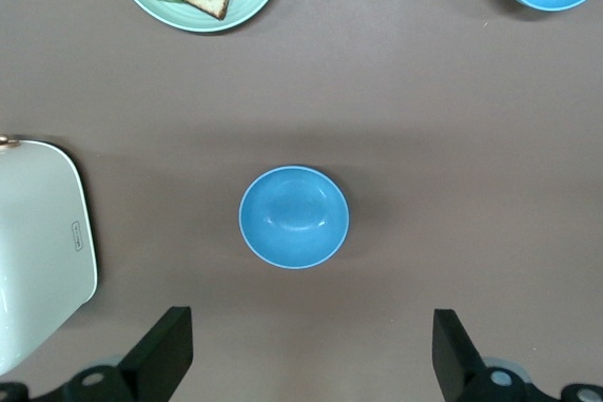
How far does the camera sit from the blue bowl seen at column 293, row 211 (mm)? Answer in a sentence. The camera depth at the blue bowl seen at column 293, row 211 is 537 millimetres.
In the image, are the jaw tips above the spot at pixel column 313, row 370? Yes.
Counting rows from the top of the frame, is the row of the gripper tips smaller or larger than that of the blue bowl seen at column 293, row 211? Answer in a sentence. The row number is larger for the gripper tips.
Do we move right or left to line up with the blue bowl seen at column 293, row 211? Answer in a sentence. The lateral correction needed for the blue bowl seen at column 293, row 211 is to the left.
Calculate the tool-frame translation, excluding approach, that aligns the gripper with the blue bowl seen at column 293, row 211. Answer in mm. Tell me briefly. It's 52 millimetres left and 34 millimetres down.
